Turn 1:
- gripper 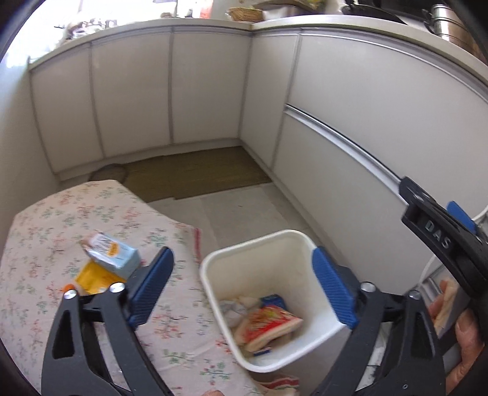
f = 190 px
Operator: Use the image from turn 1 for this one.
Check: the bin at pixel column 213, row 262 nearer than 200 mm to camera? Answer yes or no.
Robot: no
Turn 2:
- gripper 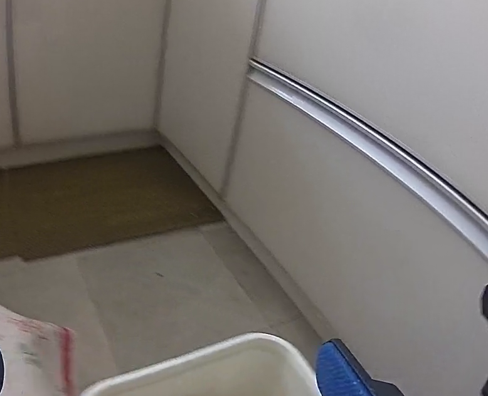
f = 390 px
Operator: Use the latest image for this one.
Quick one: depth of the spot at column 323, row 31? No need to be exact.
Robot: 543 mm
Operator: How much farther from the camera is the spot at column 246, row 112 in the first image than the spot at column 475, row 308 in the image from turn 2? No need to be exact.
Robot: 554 mm
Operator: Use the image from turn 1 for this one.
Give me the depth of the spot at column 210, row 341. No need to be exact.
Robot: 207 mm
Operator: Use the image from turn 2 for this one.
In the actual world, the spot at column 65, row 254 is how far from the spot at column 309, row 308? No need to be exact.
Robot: 507 mm
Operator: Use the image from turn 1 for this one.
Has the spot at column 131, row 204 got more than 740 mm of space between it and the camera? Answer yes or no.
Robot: no
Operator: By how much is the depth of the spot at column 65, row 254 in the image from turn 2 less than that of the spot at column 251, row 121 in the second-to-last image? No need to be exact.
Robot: 188 mm
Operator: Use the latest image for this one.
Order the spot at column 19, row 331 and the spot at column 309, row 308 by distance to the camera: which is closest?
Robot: the spot at column 19, row 331
